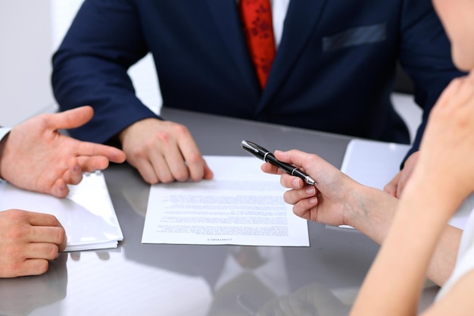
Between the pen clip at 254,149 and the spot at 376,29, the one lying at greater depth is the spot at 376,29.
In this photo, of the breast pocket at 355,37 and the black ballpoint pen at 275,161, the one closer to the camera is the black ballpoint pen.
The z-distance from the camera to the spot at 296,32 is 1.57 meters.
